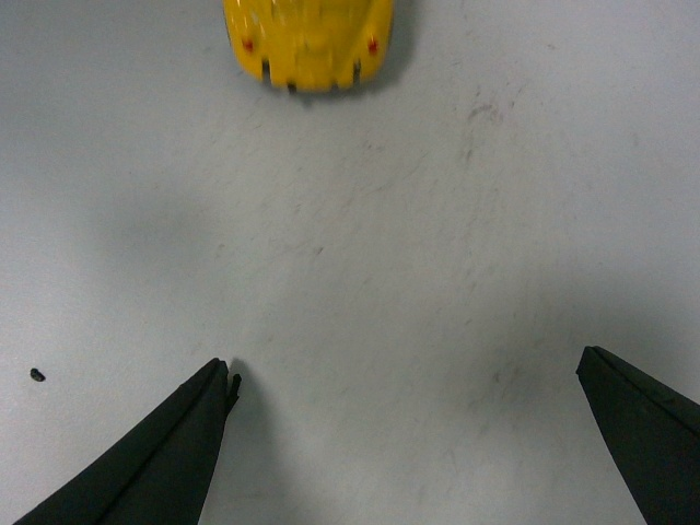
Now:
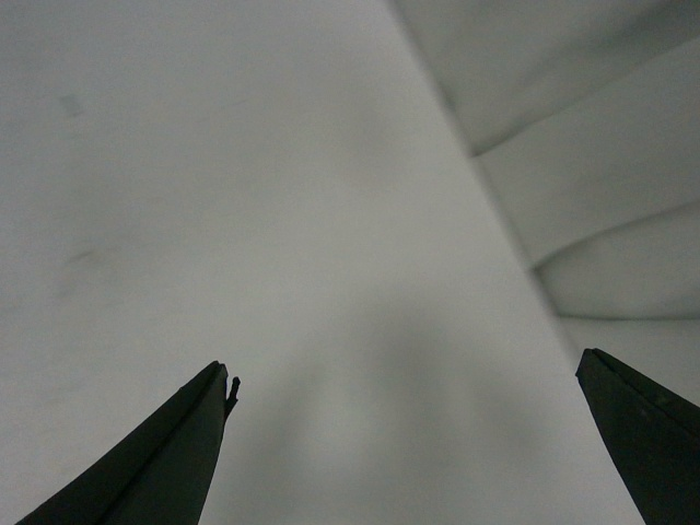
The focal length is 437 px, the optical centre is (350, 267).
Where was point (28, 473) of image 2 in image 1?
[402, 362]
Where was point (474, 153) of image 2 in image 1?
out of view
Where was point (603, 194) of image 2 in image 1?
out of view
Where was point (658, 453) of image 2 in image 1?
on the gripper
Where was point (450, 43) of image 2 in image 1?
out of view
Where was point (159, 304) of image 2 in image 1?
[524, 166]
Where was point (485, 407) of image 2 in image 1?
out of view
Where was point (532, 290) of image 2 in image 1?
out of view
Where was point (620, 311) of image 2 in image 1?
out of view
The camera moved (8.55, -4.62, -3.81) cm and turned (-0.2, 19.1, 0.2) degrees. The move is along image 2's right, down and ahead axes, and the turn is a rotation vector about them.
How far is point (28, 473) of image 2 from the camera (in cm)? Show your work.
Match in image 1: (402, 362)
Lens distortion: small
Without the rotation = (402, 362) rotated by (0.2, -19.1, -0.2) degrees = (255, 362)
Parallax in x = 255 - 28 = 227 px
Pixels from centre = 255 - 350 = -95 px
Depth = (focal length * move right - pixels from centre * move ahead) / parallax = (437 * 8.55 - (-95) * (-3.81)) / 227 = (3736.35 - 361.95) / 227 = 3374.4 / 227 = 14.9 cm
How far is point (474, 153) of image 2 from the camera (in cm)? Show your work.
Match in image 1: out of view, so can't triangulate
Depth by eye: about 28.7 cm
